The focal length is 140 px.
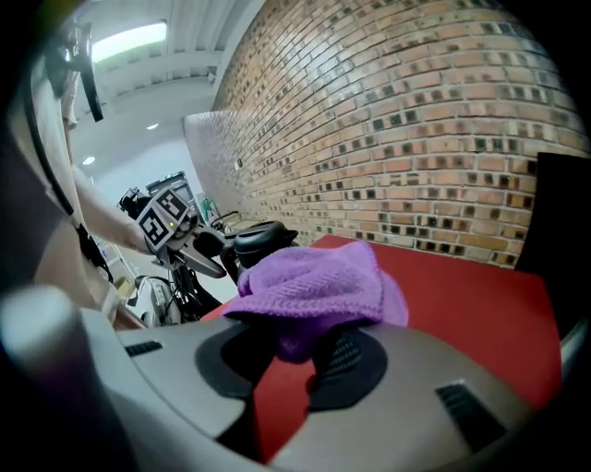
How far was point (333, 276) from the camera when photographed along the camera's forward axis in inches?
3.09

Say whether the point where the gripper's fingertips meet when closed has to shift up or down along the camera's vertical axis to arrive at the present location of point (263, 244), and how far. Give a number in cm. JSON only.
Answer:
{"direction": "up", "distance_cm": 3.6}

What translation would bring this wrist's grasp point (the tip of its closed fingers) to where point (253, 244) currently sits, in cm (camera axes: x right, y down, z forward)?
(-5.3, -3.6, 9.8)

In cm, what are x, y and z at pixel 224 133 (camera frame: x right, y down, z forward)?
(-91.5, -134.3, 151.2)

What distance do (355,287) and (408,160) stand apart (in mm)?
631

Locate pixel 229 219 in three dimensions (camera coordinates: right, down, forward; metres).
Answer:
(-1.097, -0.234, 2.262)

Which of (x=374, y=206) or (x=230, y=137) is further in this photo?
(x=230, y=137)

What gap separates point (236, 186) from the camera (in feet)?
6.486

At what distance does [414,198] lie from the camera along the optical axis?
47.0 cm

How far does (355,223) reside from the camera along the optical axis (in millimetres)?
764

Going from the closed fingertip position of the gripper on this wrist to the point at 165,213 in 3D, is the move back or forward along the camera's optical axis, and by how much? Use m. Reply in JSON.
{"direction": "forward", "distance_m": 0.072}

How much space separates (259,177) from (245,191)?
20.82 inches

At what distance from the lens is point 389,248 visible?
0.413m

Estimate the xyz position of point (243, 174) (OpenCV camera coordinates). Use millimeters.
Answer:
(-627, -738, 1615)

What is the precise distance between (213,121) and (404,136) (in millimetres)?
2468

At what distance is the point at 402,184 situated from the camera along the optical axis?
48.6 cm

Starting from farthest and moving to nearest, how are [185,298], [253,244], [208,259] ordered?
[185,298], [208,259], [253,244]

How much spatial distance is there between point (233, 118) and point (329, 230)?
1564mm

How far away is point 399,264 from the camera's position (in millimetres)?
337

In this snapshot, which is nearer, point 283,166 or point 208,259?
point 208,259

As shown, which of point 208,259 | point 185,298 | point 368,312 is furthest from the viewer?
point 185,298

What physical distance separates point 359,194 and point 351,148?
23.4 cm

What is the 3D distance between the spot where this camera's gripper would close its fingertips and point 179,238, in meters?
0.229

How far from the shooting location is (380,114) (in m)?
0.404

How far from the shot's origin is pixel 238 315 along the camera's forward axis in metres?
0.074

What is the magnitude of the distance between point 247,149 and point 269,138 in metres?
0.431

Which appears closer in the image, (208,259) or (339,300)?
(339,300)
